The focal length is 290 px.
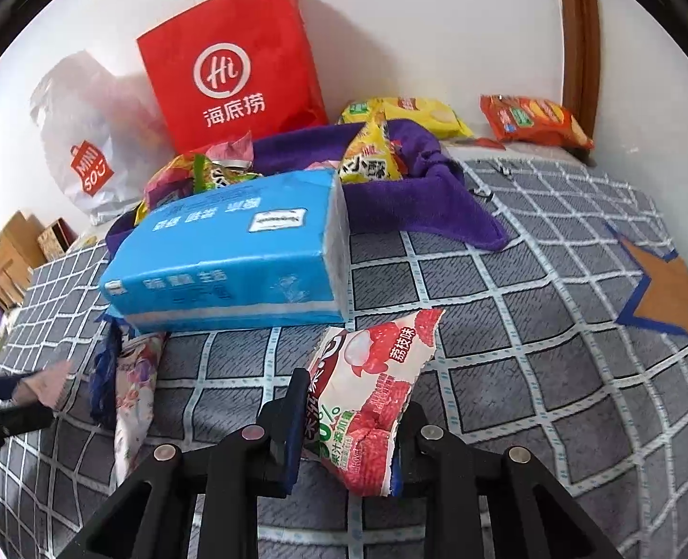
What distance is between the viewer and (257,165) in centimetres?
35.8

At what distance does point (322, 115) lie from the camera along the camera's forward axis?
0.369 metres

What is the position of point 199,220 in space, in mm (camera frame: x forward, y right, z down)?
(150, -81, -34)

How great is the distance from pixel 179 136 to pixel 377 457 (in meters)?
0.475

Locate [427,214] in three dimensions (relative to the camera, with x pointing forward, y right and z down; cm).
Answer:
(19.5, 5.7, -4.6)

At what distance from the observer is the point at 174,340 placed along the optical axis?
6.55 inches

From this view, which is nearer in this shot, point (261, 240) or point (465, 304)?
point (261, 240)

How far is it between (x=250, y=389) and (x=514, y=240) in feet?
0.620

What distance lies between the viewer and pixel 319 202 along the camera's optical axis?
5.56 inches

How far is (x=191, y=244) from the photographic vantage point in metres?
0.137

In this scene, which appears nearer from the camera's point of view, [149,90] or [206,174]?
[206,174]

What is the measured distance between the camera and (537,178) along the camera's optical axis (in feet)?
0.800

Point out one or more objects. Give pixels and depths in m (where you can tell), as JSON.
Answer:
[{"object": "tan star", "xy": [679, 302]}, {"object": "tissue pack", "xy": [222, 265], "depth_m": 0.125}, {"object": "lychee packet", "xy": [370, 397], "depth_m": 0.084}]

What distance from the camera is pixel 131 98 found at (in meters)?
0.316

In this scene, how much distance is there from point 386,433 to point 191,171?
275 millimetres

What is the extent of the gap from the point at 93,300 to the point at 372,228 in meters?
0.282

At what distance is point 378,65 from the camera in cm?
38.0

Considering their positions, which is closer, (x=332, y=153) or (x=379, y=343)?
(x=379, y=343)
